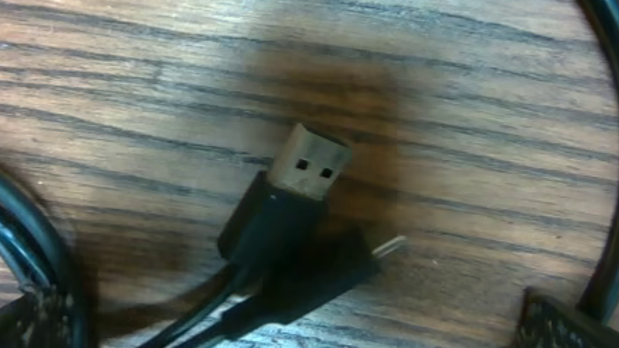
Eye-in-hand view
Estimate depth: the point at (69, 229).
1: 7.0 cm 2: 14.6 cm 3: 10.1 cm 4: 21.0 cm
3
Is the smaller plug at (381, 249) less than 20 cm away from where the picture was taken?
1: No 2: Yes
2
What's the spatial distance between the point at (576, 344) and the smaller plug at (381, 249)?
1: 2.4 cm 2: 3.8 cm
2
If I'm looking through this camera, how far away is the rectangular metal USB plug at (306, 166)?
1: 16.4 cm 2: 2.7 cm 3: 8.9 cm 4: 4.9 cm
3
